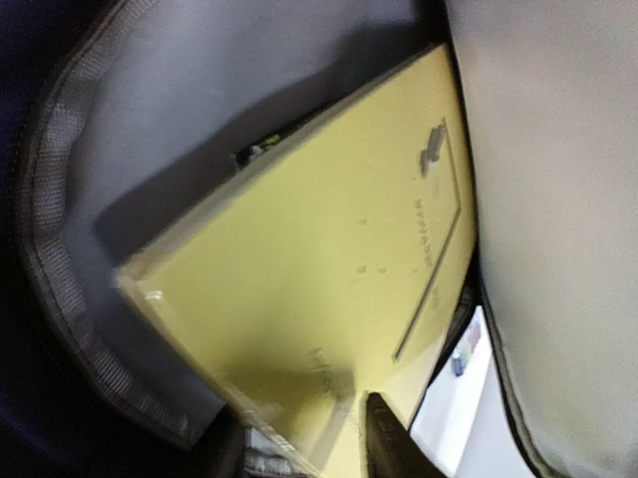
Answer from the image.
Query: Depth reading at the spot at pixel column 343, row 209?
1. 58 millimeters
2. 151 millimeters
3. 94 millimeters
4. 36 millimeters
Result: 3. 94 millimeters
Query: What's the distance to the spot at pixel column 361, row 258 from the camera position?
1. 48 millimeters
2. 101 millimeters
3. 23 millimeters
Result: 2. 101 millimeters
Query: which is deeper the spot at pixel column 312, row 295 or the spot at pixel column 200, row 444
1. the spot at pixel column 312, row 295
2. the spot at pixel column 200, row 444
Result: 1. the spot at pixel column 312, row 295
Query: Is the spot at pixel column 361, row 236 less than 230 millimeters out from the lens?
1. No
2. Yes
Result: 2. Yes
